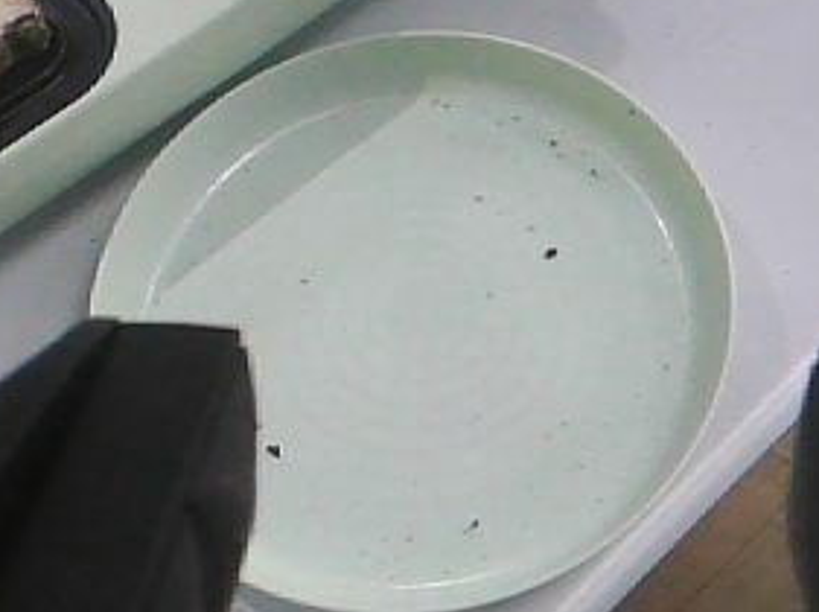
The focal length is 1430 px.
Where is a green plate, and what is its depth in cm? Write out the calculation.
Pixel: (453, 240)
Endpoints: (293, 59), (574, 562)
Apparent span = √((574 − 293)² + (562 − 59)²) = 576 px
Real span ≈ 17.9 cm
Depth = focal length × real span ÷ apparent span = 1430 × 17.9 ÷ 576 = 44.4 cm
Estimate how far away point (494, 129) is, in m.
0.462
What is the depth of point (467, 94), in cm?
46.8
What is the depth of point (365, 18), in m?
0.493
